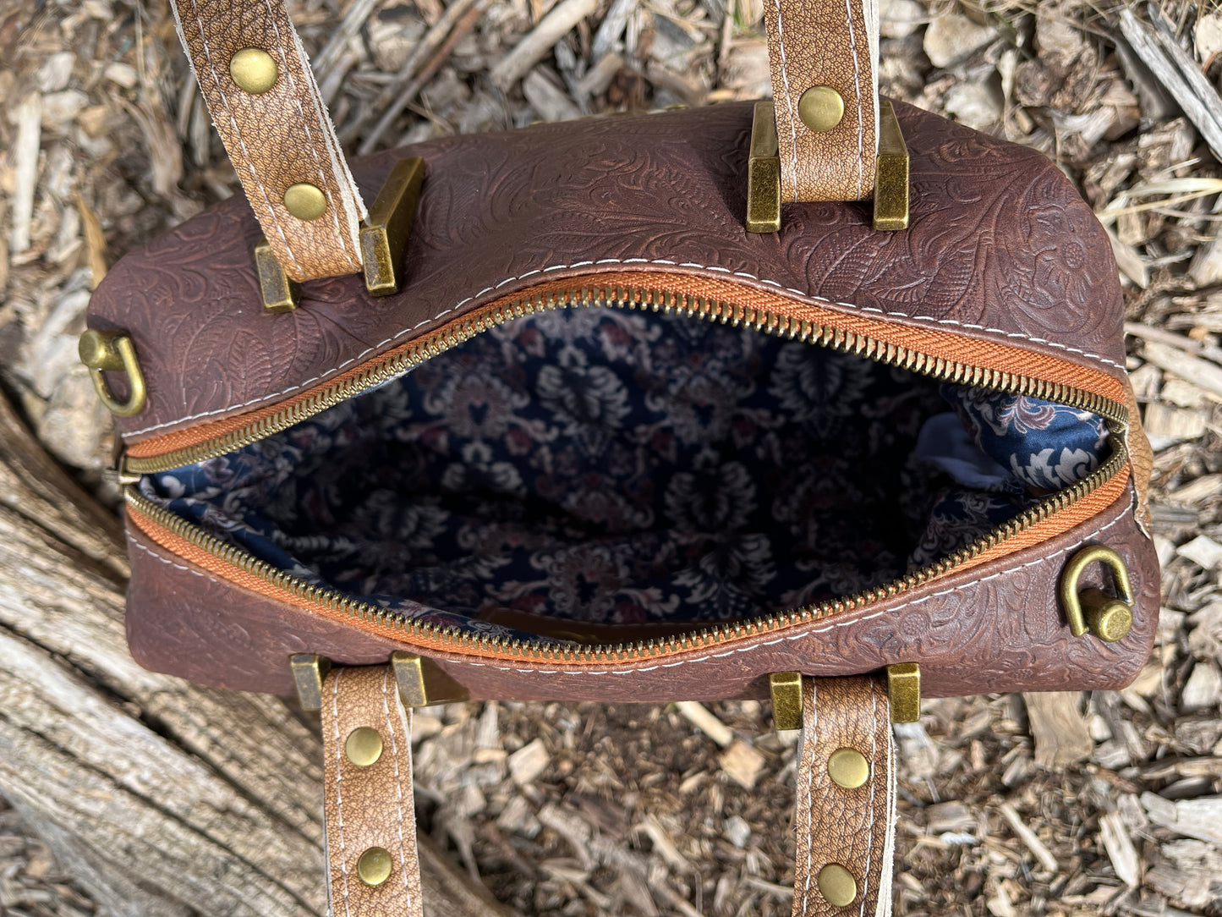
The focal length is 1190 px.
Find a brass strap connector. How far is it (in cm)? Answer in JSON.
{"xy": [373, 241], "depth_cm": 24.7}
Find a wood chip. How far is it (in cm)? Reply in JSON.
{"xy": [24, 169], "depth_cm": 33.4}
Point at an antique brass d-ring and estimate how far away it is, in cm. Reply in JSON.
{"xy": [115, 361], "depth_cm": 25.9}
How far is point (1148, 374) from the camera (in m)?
0.32
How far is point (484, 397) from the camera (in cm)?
33.8
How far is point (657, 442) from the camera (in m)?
0.34
